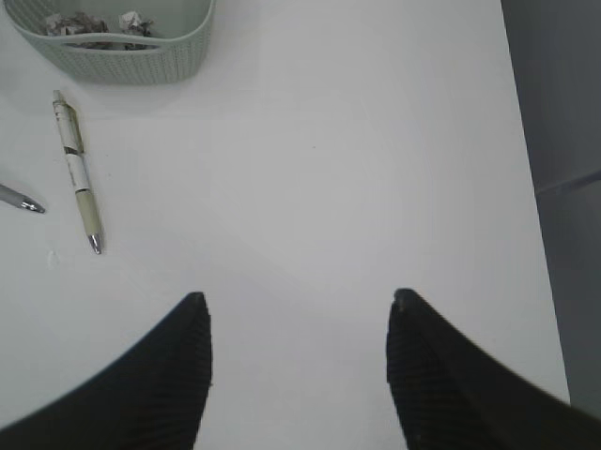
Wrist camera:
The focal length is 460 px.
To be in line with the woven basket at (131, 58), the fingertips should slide 0.123 m to the left.
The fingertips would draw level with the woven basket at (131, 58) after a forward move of 0.279 m.
